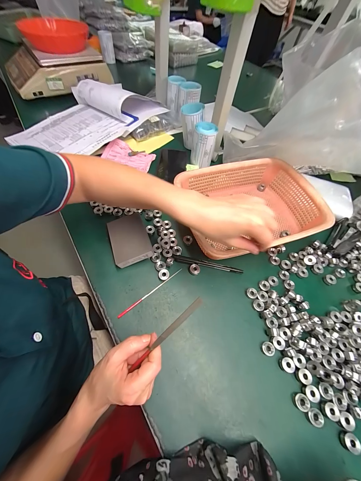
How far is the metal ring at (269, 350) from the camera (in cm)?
28.8
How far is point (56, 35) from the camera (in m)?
0.565
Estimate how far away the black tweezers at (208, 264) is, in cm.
35.8
